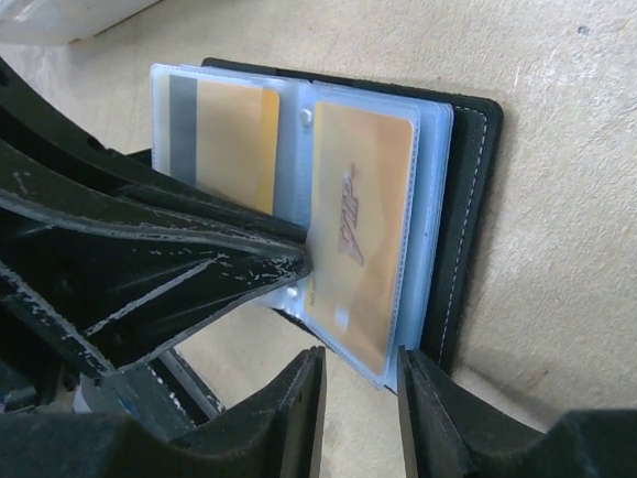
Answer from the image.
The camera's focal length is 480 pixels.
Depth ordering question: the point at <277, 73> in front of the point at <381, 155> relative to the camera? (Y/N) N.
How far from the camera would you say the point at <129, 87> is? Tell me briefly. From the viewpoint of this photo, the point at <129, 87> is 30.6 cm away.
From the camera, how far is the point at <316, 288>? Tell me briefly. Along the camera's viewing axis, the point at <316, 288> is 18.6 cm out.
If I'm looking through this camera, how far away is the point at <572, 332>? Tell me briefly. The point at <572, 332> has a depth from the camera of 12.2 cm.
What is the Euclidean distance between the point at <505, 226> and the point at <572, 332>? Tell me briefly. The real-world distance between the point at <505, 226> and the point at <572, 332> is approximately 3.4 cm.
